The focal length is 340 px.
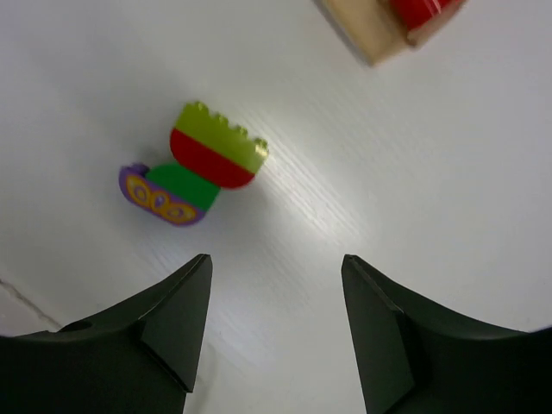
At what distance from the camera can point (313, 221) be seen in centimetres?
27.7

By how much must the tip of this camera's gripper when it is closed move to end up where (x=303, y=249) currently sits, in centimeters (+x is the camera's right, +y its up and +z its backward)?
(2.0, -1.0, -13.0)

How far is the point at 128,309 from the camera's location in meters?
0.09

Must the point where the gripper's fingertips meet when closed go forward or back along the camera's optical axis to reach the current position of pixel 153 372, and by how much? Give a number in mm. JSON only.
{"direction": "back", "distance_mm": 69}

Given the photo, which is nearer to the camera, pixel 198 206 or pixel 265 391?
pixel 198 206

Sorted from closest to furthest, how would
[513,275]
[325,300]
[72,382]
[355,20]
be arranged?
[72,382] < [355,20] < [325,300] < [513,275]

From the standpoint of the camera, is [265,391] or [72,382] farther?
[265,391]

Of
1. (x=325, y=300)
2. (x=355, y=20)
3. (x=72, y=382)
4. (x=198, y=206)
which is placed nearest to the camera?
(x=72, y=382)

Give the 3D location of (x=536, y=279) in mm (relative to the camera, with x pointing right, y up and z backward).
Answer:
(239, -65, -316)

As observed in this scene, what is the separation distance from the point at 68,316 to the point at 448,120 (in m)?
0.34

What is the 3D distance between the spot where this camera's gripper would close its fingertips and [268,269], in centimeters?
13.2

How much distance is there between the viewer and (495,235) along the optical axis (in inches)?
11.91

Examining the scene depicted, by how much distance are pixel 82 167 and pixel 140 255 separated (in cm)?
7.7

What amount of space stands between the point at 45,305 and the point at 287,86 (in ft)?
0.82

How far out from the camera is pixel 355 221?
28.2 centimetres

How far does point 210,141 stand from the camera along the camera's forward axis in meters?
0.23

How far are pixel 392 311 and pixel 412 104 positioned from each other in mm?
233

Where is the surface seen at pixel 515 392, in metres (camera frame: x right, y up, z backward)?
(0.032, -0.025, -0.046)

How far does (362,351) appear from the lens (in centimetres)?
11.5

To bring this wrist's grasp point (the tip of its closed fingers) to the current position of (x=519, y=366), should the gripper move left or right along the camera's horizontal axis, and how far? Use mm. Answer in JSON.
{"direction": "right", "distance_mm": 34}

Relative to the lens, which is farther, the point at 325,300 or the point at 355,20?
the point at 325,300

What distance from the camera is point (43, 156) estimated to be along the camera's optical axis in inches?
9.45

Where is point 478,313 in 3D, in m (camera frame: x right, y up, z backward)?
(0.183, -0.096, -0.314)

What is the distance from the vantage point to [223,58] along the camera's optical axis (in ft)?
0.81

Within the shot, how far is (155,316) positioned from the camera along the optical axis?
0.08 metres

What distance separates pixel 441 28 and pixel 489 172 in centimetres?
12.6

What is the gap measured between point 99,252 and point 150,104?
118 millimetres
